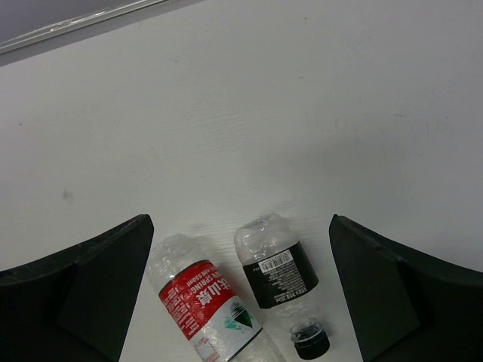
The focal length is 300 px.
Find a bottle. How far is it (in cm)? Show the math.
Pixel: (222, 331)
Endpoints: (183, 331), (235, 293)
Span in pixels = √((235 - 183)² + (331 - 293)²) = 64 px
Real span ≈ 5.8 cm
Depth = focal length × real span / span in pixels = 300 × 5.8 / 64 = 27.2 cm
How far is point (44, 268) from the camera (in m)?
0.080
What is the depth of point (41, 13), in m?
0.467
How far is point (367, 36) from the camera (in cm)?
35.4
